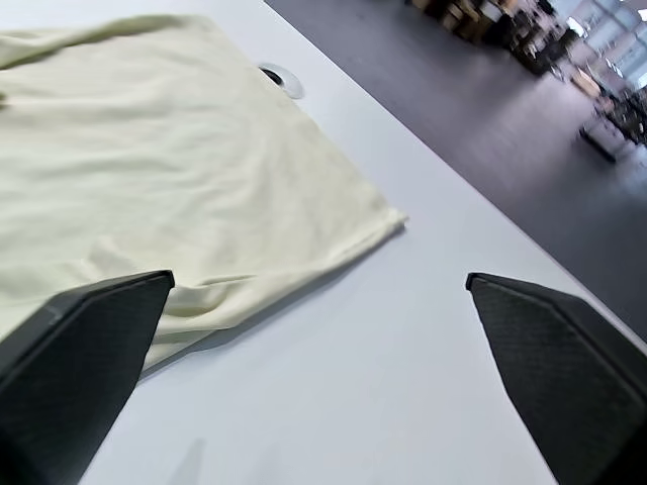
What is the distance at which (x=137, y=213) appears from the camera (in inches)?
7.40

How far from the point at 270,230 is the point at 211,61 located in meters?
0.214

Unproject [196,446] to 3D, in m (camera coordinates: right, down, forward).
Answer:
(-0.059, 0.087, 0.143)

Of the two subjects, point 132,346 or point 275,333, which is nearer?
point 132,346

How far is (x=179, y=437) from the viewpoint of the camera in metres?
0.141

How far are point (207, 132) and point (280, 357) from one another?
19.2cm

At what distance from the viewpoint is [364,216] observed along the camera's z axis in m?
0.288

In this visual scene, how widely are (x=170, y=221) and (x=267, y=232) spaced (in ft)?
0.210

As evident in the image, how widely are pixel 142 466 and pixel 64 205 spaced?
0.464 feet

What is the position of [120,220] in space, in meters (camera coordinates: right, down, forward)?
(-0.119, -0.022, 0.181)

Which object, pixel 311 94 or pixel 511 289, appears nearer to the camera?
pixel 511 289

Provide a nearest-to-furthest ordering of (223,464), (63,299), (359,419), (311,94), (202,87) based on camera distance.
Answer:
(63,299) → (223,464) → (359,419) → (202,87) → (311,94)

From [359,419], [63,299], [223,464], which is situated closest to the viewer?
[63,299]

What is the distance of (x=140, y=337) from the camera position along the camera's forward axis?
0.083 meters

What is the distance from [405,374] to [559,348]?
0.549 feet

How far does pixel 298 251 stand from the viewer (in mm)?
230

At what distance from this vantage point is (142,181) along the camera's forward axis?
202 millimetres

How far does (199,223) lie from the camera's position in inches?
8.04

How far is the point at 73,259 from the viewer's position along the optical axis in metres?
0.158

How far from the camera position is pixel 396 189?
13.35 inches

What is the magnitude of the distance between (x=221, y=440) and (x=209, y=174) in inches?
6.95

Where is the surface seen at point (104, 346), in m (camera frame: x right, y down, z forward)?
(-0.049, 0.019, 0.068)
